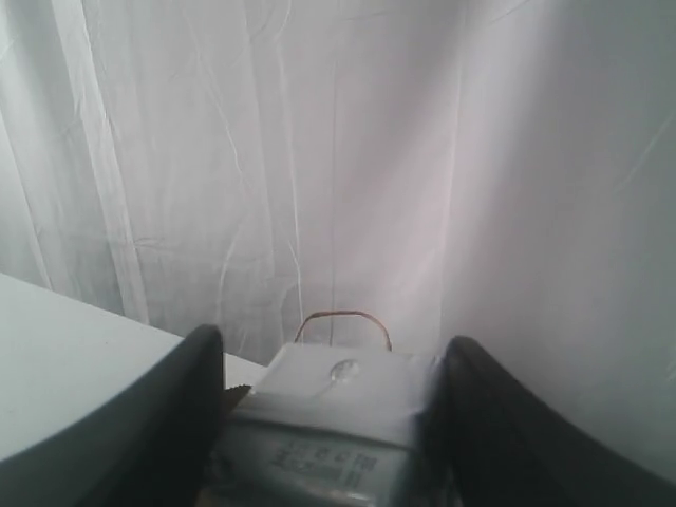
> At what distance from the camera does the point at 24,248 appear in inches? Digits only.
42.1
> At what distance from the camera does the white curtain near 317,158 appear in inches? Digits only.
26.1
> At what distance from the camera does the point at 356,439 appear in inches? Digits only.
3.0
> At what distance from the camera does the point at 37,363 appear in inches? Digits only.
27.4
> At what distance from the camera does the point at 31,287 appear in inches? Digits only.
34.1
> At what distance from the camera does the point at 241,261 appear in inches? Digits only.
32.0
